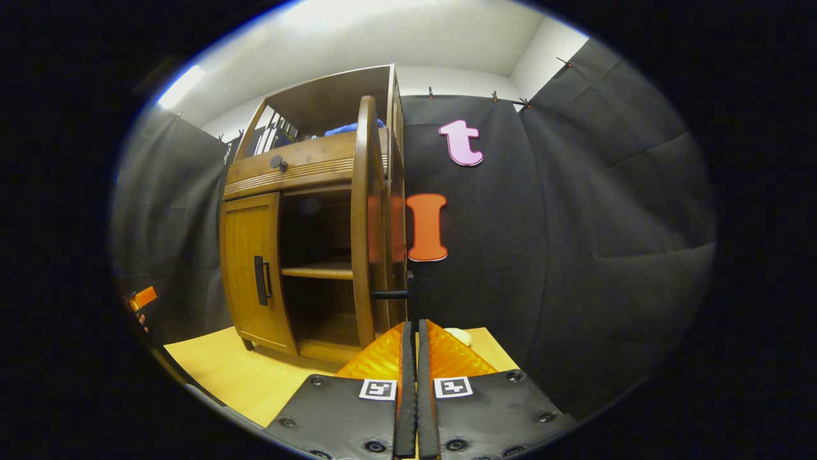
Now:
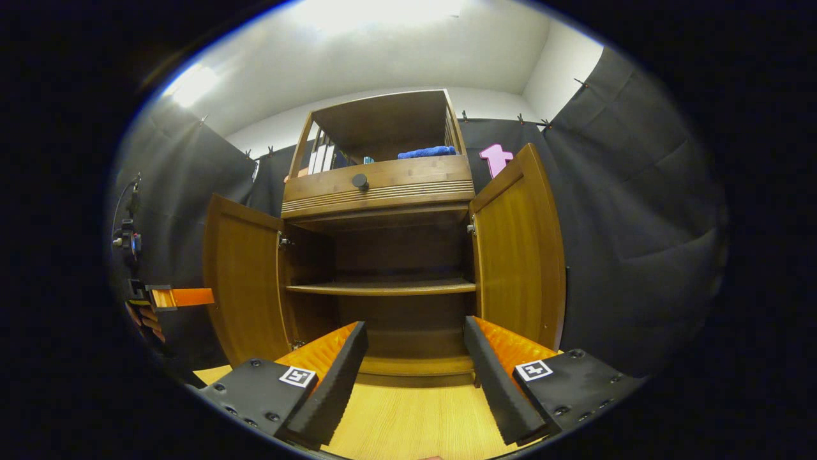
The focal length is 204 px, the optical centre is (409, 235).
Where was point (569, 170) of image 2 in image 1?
[543, 152]
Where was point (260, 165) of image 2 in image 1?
[231, 148]
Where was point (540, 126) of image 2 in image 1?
[517, 105]
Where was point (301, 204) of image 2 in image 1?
[237, 186]
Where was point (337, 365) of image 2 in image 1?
on the gripper
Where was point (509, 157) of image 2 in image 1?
[474, 134]
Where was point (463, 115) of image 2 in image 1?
[429, 91]
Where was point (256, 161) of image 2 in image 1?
[229, 144]
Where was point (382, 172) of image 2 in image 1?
[300, 151]
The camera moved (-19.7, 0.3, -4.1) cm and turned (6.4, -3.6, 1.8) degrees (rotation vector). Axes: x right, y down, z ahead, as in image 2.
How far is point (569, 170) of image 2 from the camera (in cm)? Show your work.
Match in image 1: (543, 152)
Lens distortion: too large to triangulate
Depth by eye ≈ 88.2 cm
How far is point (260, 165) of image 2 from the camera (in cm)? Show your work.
Match in image 1: (231, 148)
Lens distortion: too large to triangulate
Depth by eye ≈ 117.1 cm
